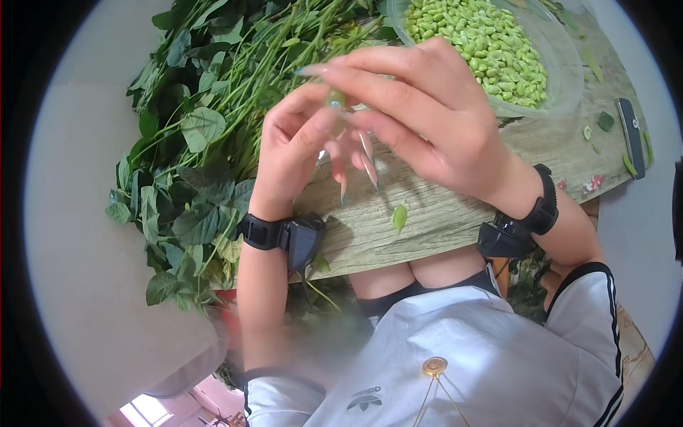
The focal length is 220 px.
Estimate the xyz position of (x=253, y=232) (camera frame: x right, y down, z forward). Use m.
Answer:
(-0.109, 0.022, 0.213)

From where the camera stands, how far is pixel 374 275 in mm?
426

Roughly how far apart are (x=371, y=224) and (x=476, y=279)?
296mm

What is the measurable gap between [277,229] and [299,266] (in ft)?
0.171

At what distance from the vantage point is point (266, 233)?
21.5 cm

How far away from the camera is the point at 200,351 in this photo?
381 millimetres

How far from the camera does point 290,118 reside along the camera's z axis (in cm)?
16.1

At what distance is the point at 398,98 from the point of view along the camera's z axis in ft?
0.300

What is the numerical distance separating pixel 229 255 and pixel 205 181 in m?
0.119

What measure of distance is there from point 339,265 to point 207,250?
8.95 inches

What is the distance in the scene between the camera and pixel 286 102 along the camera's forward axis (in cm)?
15.2

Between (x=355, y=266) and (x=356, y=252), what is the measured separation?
0.059 feet

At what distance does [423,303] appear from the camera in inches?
14.79

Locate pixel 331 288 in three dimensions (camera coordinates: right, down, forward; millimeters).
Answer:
(-113, 341, 939)

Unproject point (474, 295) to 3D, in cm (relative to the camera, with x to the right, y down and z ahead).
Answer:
(23.2, 16.4, 36.4)

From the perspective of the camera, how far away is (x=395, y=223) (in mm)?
244

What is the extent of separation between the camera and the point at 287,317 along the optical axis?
0.916 metres
